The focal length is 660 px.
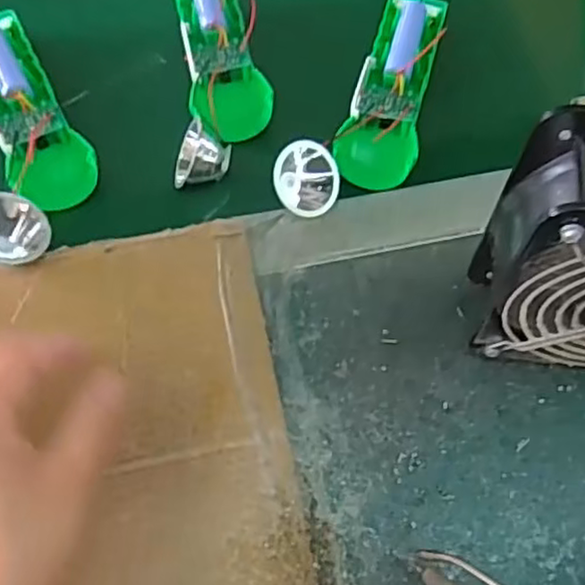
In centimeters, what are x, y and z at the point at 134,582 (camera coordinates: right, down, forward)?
(-7.9, 14.5, 32.2)

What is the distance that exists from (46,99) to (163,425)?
0.221 metres

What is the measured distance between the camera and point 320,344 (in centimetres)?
37.7

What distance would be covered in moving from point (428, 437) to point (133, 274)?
19.2 cm

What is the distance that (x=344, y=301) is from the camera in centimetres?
38.7

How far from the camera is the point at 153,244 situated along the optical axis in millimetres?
399

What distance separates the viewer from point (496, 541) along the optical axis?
33.0 centimetres

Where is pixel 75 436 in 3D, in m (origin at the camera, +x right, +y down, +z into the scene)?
(-0.091, 0.061, 0.281)

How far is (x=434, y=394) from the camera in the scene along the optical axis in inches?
14.40

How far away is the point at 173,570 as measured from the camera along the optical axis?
1.066 ft

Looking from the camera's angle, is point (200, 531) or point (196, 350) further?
point (196, 350)

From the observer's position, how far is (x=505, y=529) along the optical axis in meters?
0.333

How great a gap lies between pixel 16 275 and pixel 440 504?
0.271m

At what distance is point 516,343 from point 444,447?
0.068 metres

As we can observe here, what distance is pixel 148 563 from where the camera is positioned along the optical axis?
32.6 cm

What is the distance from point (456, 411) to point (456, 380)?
18 millimetres

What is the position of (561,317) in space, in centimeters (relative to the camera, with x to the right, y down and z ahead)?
(13.0, 1.2, 31.5)

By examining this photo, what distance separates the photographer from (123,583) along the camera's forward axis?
322mm

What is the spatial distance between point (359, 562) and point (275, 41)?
2.304ft

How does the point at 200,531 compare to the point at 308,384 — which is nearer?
the point at 200,531

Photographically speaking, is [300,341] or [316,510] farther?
[300,341]
